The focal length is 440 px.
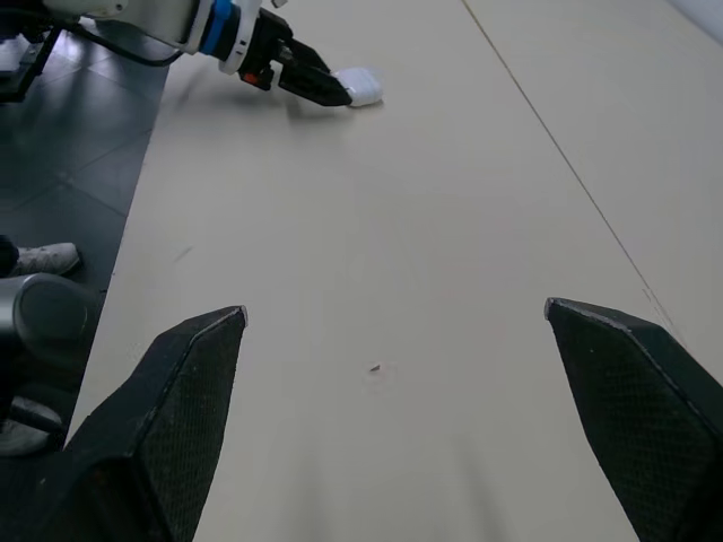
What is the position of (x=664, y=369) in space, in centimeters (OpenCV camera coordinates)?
(4.7, 1.5, 6.6)

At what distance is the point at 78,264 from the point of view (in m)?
1.078

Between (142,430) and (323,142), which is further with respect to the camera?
(323,142)

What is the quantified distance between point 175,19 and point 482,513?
0.414 metres

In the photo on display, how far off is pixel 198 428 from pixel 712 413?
0.077 meters

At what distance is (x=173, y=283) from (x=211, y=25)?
0.735ft

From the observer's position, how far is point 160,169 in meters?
0.366

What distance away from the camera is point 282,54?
1.273 ft

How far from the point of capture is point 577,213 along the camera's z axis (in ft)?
1.293

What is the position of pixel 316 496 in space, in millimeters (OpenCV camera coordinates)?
(-22, 117, 225)

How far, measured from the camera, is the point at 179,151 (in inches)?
14.97

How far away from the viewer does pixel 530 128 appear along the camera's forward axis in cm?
46.7

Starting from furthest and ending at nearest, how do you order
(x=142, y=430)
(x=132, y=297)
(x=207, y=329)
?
1. (x=132, y=297)
2. (x=207, y=329)
3. (x=142, y=430)

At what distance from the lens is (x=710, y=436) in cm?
5.7

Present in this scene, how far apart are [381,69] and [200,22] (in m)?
0.210

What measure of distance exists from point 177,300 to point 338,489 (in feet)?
0.521

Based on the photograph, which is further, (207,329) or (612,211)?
(612,211)

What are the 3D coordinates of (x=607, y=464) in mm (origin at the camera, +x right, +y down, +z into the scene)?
(46, 36, 80)

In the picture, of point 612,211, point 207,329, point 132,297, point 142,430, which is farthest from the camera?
point 612,211

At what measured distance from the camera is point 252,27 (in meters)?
0.372

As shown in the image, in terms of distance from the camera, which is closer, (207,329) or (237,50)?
(207,329)

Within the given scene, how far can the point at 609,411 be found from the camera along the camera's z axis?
79mm

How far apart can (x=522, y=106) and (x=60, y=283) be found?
517mm
